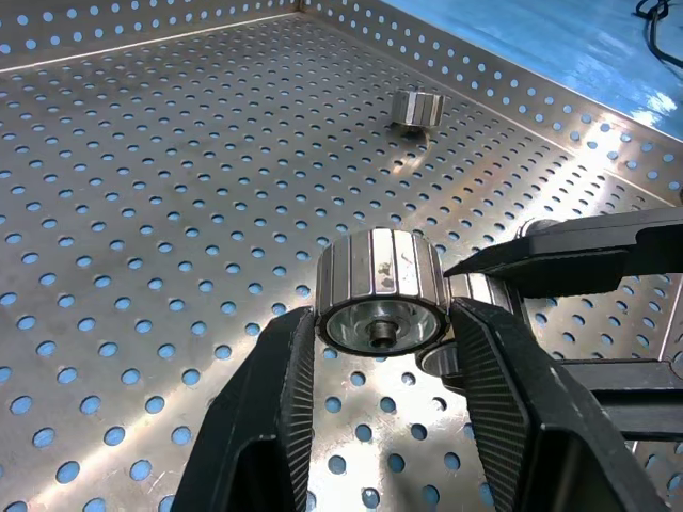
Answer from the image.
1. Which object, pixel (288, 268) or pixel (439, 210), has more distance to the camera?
That would be pixel (439, 210).
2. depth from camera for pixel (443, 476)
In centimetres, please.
I'd say 14.9cm.
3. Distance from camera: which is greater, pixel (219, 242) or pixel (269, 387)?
I think pixel (219, 242).
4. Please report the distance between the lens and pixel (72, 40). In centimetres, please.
It's roughly 28.3cm from the lens.
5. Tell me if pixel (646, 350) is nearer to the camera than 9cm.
no
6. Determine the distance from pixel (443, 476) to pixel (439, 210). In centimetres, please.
14.9cm or so.
